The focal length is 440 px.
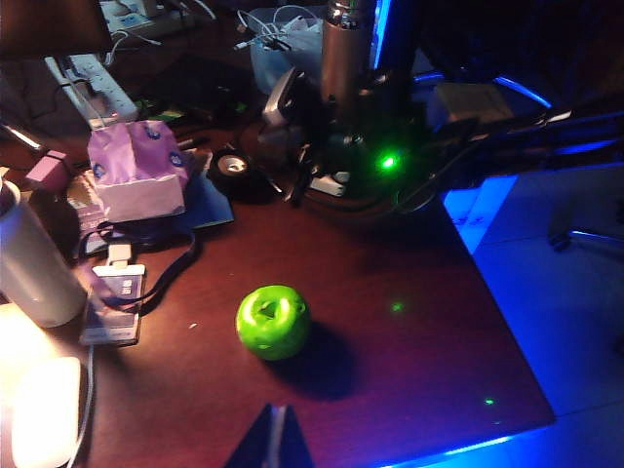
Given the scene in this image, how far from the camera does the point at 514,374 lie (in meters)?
0.517

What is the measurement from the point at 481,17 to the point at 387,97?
1.790 metres

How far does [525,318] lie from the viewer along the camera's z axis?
4.743 feet

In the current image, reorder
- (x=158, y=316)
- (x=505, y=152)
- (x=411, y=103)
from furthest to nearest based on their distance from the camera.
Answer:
(x=158, y=316)
(x=411, y=103)
(x=505, y=152)

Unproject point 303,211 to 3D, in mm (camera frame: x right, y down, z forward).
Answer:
(-24, -35, 648)

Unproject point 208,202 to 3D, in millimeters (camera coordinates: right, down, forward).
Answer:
(-161, -47, 635)

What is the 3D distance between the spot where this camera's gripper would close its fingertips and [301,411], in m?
0.411

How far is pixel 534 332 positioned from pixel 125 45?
4.515 ft

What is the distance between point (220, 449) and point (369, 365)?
18.2 cm

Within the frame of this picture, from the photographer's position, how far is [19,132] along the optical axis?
683 mm

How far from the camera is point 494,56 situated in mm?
1962

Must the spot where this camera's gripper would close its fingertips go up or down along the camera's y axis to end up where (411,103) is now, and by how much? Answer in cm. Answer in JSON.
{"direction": "up", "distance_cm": 17.8}

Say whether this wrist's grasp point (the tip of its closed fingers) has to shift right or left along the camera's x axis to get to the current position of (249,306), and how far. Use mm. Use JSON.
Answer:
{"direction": "left", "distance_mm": 67}

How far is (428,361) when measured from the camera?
520 millimetres

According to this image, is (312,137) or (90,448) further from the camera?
(312,137)

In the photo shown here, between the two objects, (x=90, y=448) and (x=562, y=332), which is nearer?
(x=90, y=448)

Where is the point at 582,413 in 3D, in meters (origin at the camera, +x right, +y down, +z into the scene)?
(0.750, 0.511, 1.269)

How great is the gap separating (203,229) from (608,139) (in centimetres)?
47.8

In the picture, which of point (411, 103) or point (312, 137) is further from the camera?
point (312, 137)

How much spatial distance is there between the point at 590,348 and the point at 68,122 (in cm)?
152.3

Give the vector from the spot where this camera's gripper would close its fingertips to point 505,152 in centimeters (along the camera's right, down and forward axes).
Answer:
(19.0, -11.9, 33.9)

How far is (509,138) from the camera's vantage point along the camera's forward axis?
17.09 inches

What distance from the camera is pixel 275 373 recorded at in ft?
1.638

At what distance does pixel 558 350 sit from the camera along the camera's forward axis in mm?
1385

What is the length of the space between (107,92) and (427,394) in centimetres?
67.5

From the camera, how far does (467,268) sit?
60.5 cm

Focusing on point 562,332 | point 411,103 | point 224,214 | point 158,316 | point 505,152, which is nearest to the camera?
point 505,152
